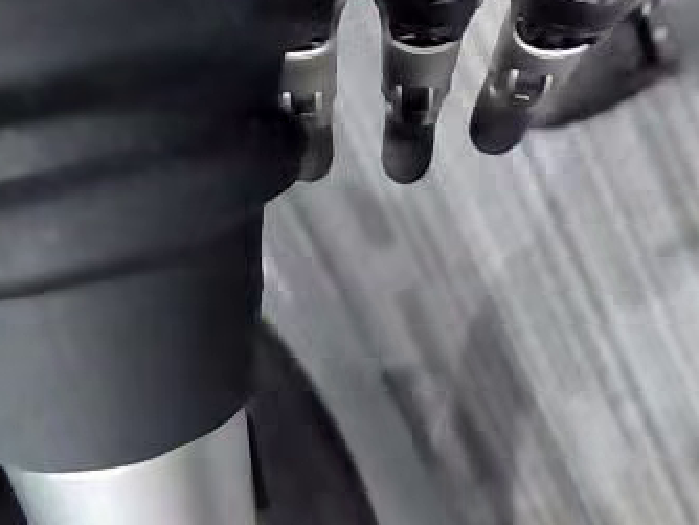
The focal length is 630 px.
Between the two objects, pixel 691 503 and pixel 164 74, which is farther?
pixel 691 503

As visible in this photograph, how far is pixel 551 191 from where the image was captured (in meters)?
0.566

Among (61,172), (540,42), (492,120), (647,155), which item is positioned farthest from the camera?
(647,155)

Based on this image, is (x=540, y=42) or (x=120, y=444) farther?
(x=540, y=42)

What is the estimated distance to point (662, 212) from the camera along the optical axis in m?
0.543

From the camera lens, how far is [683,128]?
20.99 inches

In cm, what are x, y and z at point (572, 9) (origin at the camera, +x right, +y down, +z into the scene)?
(3.6, -4.1, 11.2)

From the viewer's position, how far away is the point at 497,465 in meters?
0.599

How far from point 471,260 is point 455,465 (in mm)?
199

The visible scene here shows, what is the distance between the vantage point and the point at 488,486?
60.5cm

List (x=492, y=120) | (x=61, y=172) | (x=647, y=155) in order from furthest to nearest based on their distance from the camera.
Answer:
1. (x=647, y=155)
2. (x=492, y=120)
3. (x=61, y=172)

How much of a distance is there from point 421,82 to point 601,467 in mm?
518

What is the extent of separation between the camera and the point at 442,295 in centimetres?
60.2

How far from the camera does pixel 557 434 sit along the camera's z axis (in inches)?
22.85

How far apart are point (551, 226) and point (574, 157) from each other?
0.194 ft

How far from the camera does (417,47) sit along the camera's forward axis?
0.140 meters

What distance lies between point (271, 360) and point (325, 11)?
376mm

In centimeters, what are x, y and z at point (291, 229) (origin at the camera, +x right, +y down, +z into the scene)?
(-5.3, -3.1, 59.5)

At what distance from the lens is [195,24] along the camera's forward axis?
5.0cm

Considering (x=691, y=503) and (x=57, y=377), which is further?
(x=691, y=503)

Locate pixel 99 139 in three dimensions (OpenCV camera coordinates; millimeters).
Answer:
(-20, -10, 49)

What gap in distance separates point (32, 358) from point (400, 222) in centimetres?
56.1

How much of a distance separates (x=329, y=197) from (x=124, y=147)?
0.579 metres
